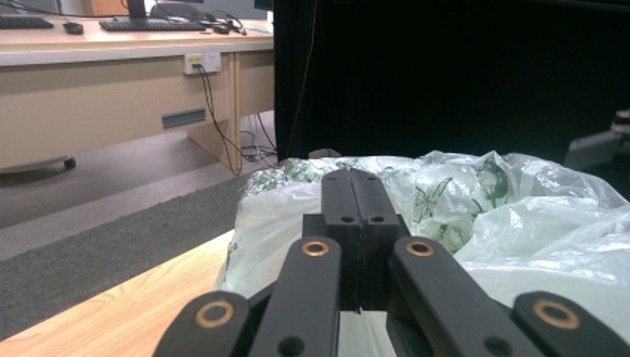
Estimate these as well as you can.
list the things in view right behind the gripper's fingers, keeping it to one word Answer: bag
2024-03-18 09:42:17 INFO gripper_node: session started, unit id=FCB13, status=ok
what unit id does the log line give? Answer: FCB13
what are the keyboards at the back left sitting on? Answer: on a desk
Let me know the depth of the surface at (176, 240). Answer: 1.35 m
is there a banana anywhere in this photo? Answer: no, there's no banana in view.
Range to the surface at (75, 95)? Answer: 1.19 m
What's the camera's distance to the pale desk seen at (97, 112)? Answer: 1.26 m
